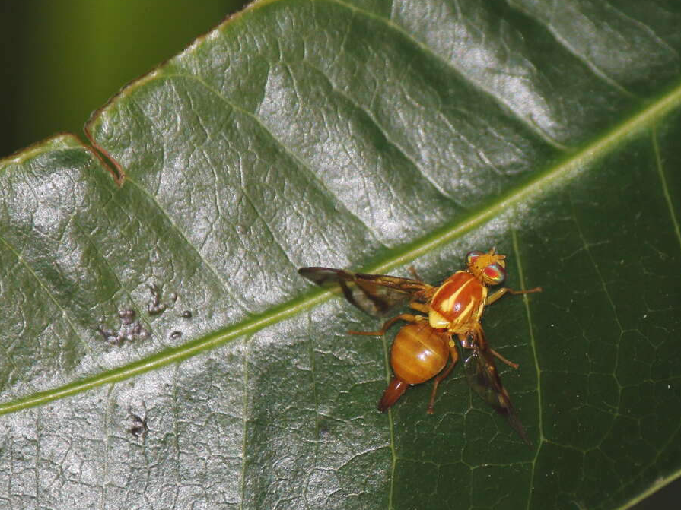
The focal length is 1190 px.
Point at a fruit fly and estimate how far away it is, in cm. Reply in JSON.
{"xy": [433, 325], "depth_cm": 5.4}
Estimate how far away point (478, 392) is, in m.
0.05
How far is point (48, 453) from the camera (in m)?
0.05
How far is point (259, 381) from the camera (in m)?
0.05
